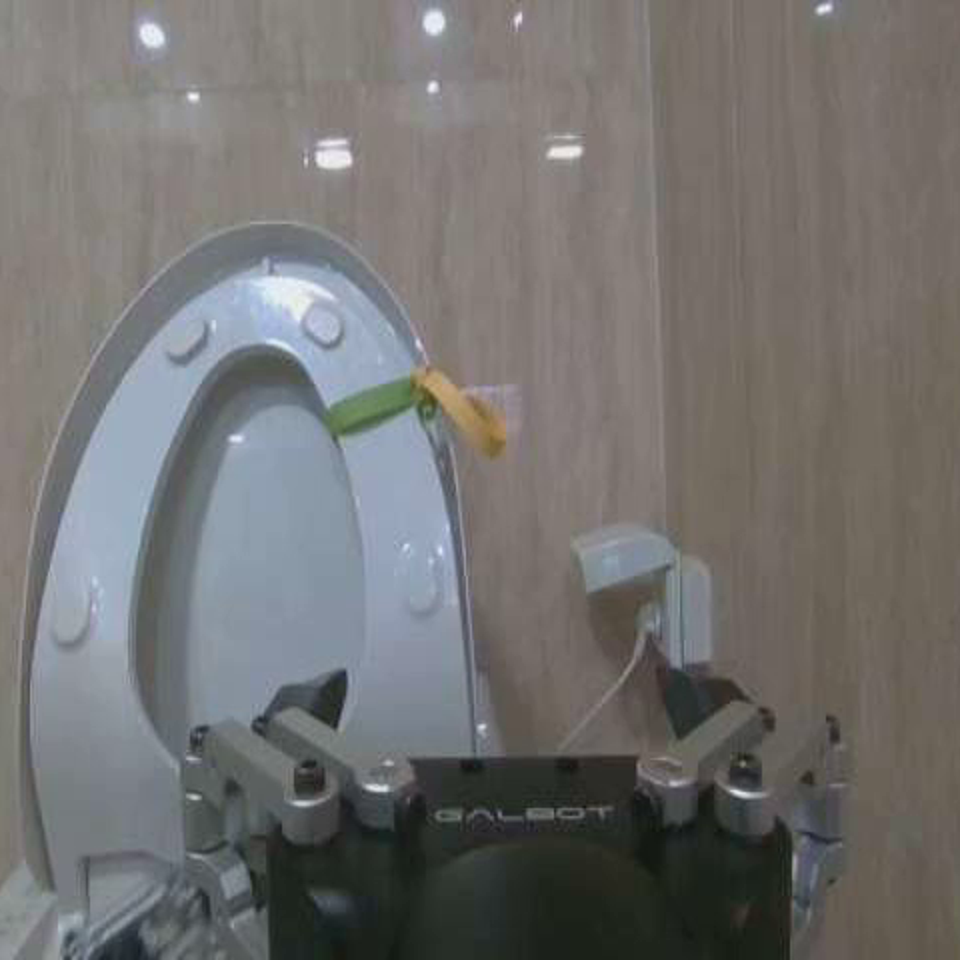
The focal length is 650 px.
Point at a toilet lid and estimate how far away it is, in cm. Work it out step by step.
Position in the image: (227, 555)
Opposite edges: (26, 582), (461, 553)
Size in the image = √((461 − 26)² + (582 − 553)²) = 436 px
Actual size ≈ 38.0 cm
Depth = focal length × actual size / size in the image = 650 × 38.0 / 436 = 56.7 cm
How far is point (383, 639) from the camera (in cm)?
54.6
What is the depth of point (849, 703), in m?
0.522
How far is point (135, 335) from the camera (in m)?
0.622
